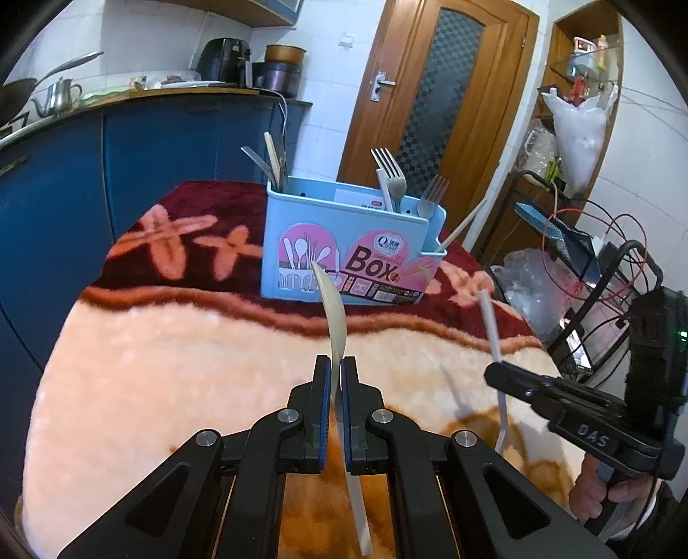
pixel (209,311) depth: 9 inches.
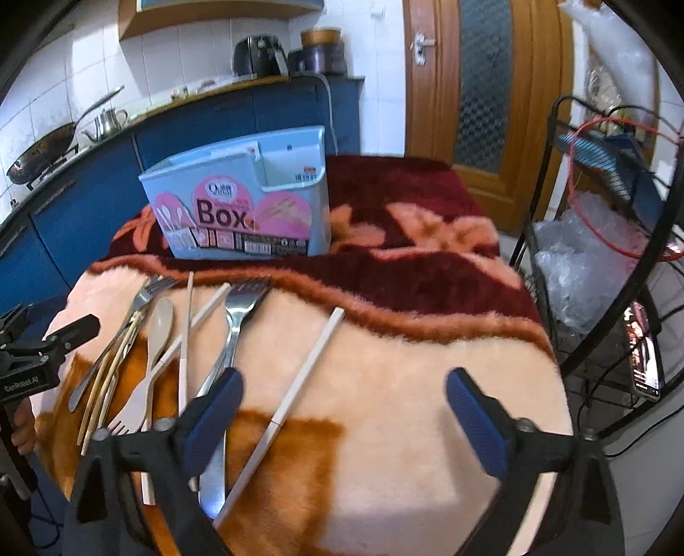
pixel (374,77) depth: 42 inches.
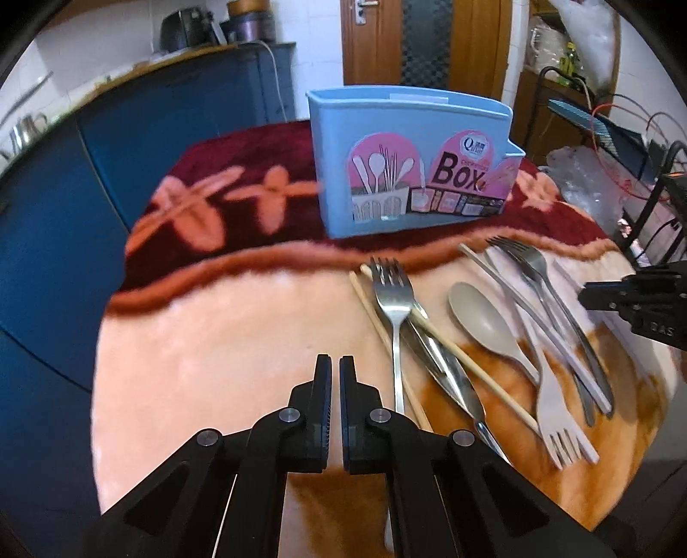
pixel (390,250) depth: 7 inches.
